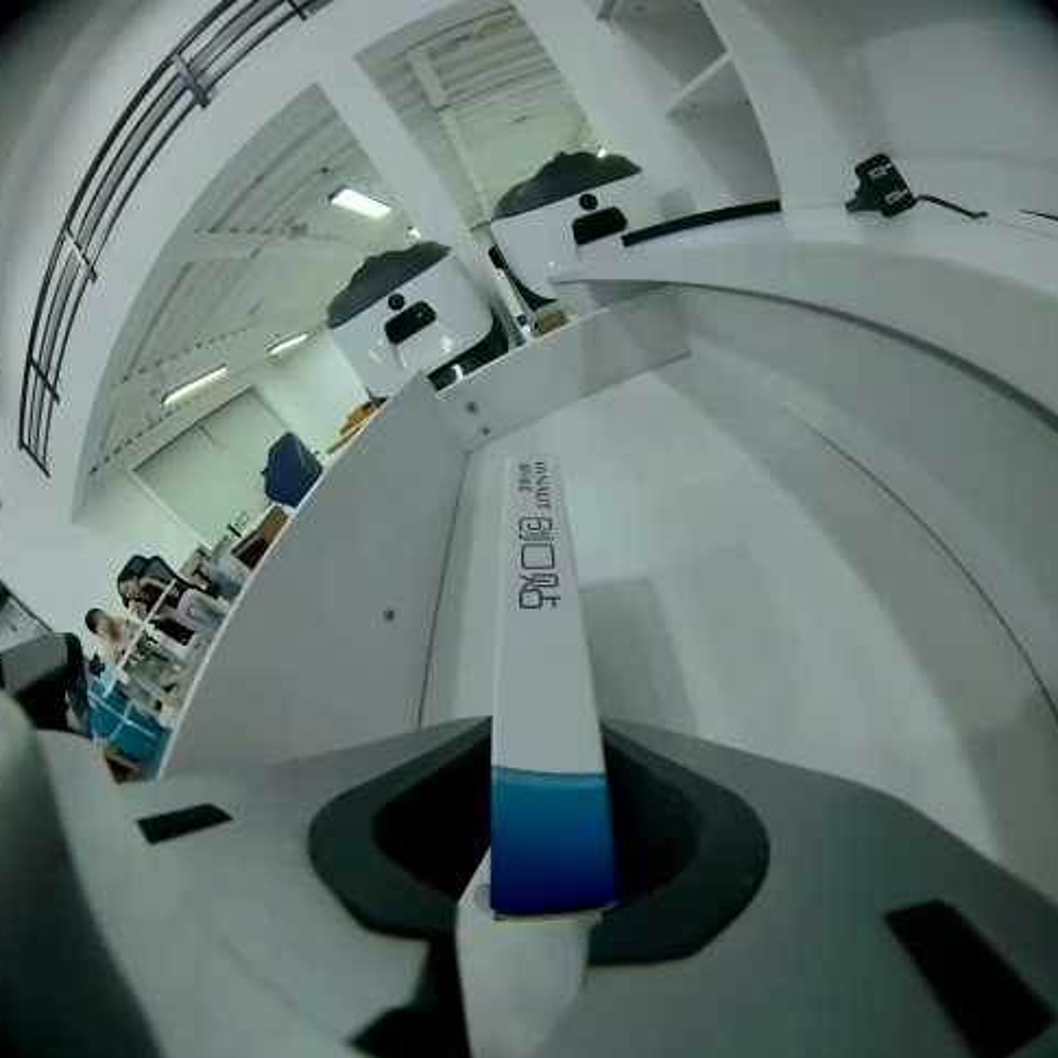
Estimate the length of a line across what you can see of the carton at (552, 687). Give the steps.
True span ≈ 2.7 cm
Edges: (494, 687), (592, 687)
Span in pixels = 592 - 494 = 98 px
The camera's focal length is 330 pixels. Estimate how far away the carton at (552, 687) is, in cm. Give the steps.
Distance = focal length * true span / span in pixels = 330 * 2.7 / 98 = 9.1 cm
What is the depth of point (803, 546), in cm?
13.5
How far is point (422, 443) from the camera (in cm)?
28.3
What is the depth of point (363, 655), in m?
0.151
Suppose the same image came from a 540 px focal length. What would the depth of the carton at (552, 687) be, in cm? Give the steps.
Distance = focal length * true span / span in pixels = 540 * 2.7 / 98 = 14.9 cm
